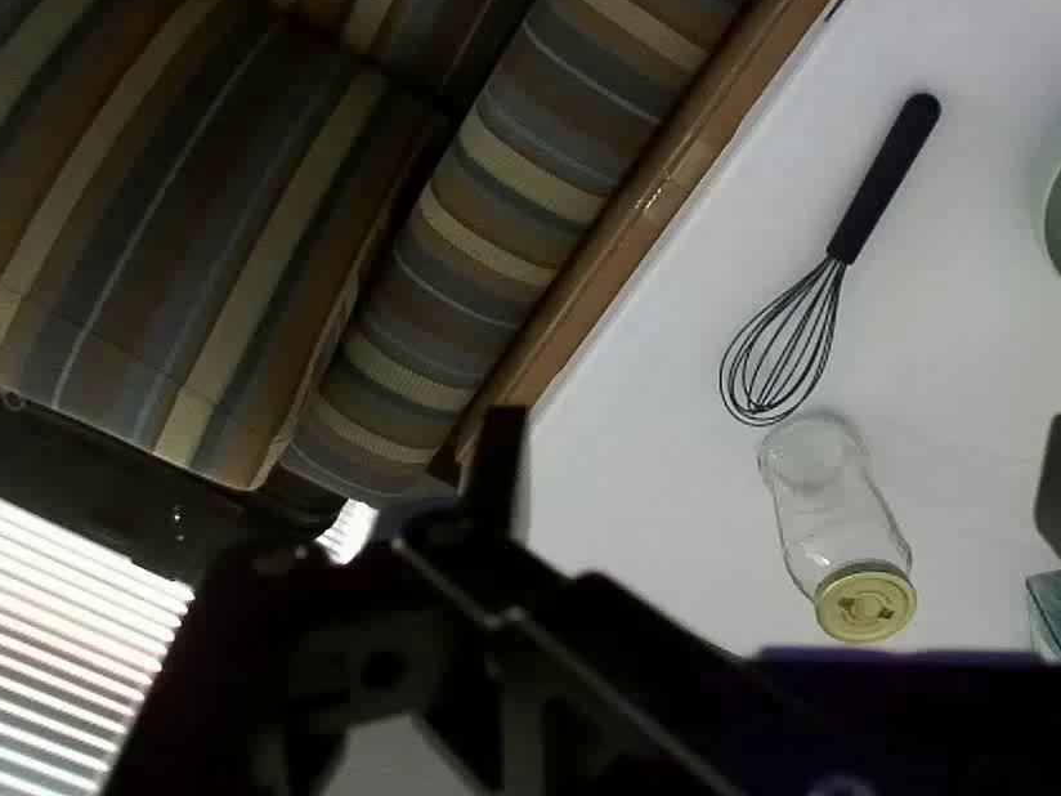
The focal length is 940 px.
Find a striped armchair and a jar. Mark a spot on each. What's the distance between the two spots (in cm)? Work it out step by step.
Striped armchair: pixel (179, 165), depth ≈ 70.7 cm
Jar: pixel (829, 508), depth ≈ 67.4 cm
Offset in the image plane ≈ 54.1 cm
Depth offset = 70.7 − 67.4 = 3.3 cm
Distance = √(offset in the image plane² + depth offset²) = √(54.1² + 3.3²) = 54.2 cm
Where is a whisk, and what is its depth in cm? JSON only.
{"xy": [787, 318], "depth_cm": 71.7}
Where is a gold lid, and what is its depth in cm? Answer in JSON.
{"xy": [867, 602], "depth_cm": 62.0}
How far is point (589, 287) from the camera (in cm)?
74.3
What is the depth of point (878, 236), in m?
0.687
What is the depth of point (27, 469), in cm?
105.2
